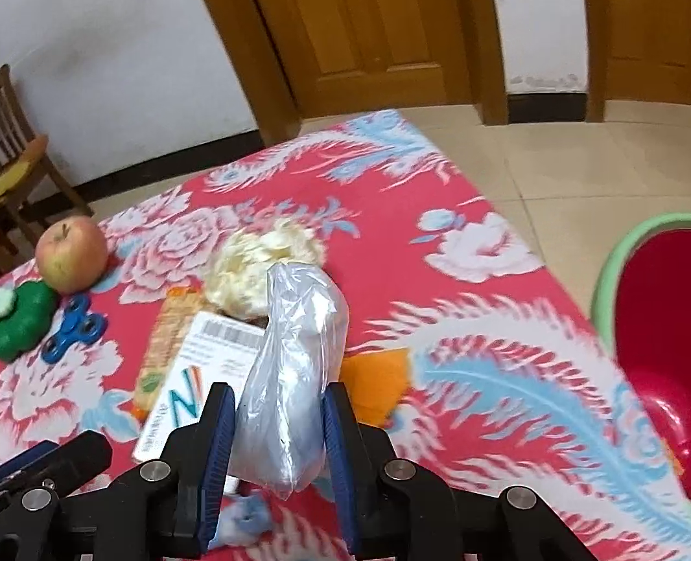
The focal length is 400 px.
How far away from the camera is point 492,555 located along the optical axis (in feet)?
0.202

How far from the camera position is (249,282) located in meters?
0.211

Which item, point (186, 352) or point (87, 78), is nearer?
point (186, 352)

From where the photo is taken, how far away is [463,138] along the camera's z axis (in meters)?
1.375

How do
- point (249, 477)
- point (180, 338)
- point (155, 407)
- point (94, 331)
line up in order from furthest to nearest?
point (94, 331) → point (180, 338) → point (155, 407) → point (249, 477)

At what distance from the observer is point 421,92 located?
155.7 cm

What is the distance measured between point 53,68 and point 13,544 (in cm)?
196.0

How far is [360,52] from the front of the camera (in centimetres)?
147.5

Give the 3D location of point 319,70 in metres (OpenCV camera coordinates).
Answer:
(-0.085, -0.904, 1.563)

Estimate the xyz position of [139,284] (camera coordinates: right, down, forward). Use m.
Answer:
(-0.170, 0.002, 0.301)

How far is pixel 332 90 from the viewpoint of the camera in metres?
1.614

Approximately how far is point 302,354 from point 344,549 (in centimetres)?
9.7

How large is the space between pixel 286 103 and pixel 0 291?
1.546 m

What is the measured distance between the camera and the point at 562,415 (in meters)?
0.159

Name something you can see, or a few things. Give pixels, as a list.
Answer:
- crumpled clear plastic bag [290, 366]

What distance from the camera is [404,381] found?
187 millimetres

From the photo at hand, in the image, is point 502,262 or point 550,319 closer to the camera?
point 550,319

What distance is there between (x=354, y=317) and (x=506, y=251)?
10.3 cm
